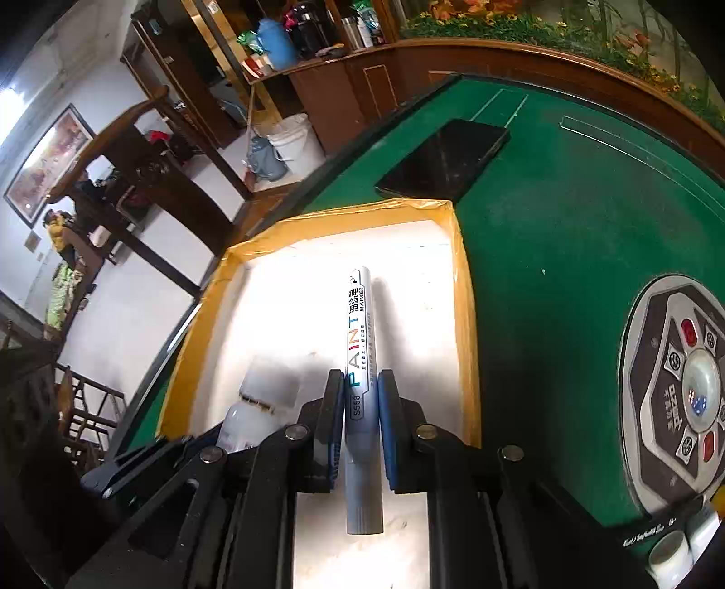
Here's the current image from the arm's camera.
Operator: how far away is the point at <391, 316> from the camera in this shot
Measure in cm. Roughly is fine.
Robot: 17 centimeters
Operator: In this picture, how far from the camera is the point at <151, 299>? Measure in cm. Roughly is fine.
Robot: 172 centimeters
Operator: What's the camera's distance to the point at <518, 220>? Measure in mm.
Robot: 184 millimeters
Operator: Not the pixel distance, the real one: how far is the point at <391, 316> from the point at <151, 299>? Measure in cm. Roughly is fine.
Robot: 226 centimeters
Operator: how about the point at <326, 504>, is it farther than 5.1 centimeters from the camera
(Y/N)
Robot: Y
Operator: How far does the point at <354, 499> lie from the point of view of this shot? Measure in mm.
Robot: 88 millimeters
